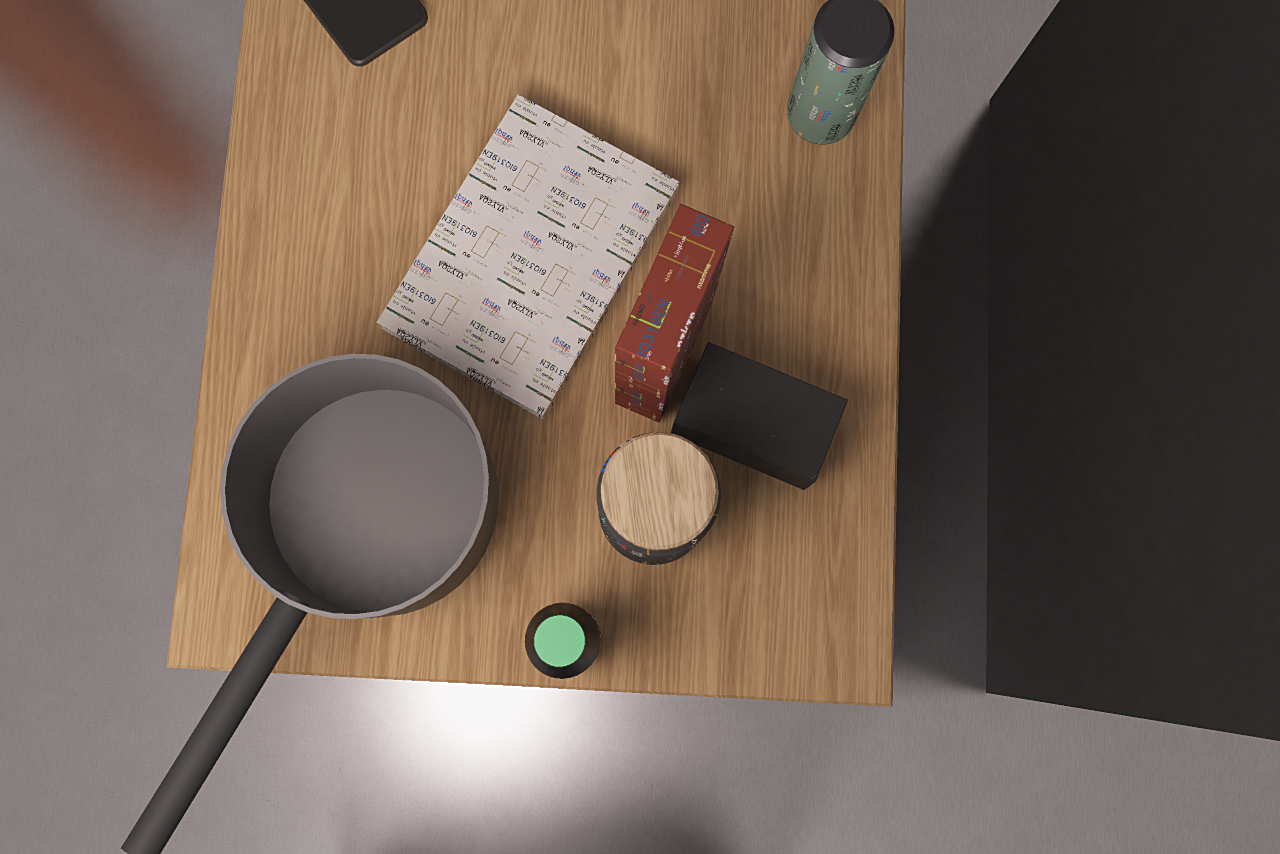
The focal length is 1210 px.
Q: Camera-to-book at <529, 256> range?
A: ~0.875 m.
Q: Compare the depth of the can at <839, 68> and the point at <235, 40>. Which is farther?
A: The point at <235, 40>.
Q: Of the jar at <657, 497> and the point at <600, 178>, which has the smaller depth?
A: The jar at <657, 497>.
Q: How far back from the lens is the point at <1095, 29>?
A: ~1.302 m.
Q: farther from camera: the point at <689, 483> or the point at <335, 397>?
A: The point at <335, 397>.
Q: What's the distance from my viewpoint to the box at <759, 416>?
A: ~0.825 m.
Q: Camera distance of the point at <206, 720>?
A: ~0.728 m.
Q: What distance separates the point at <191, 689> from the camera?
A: ~1.532 m.
